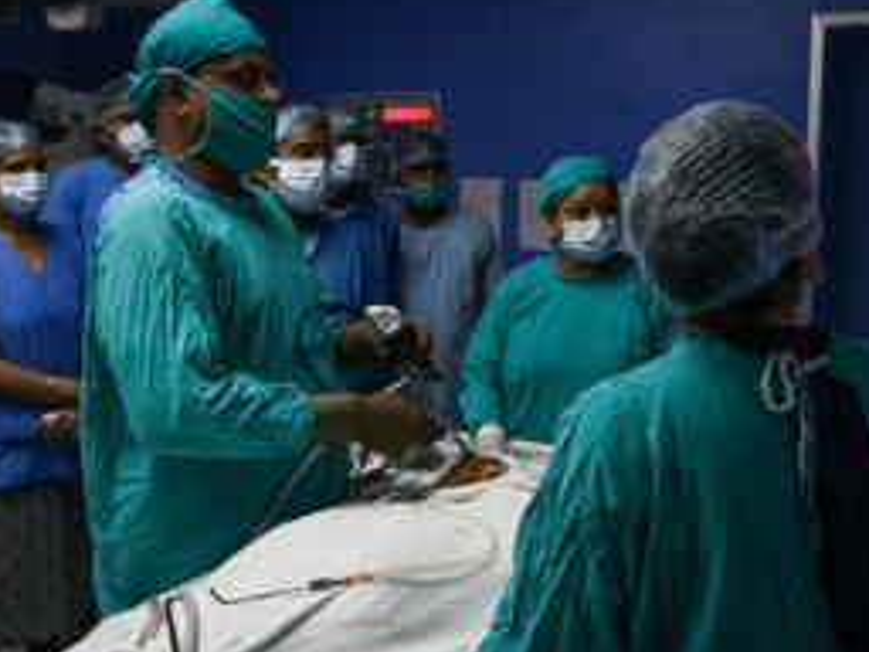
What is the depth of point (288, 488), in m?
1.445
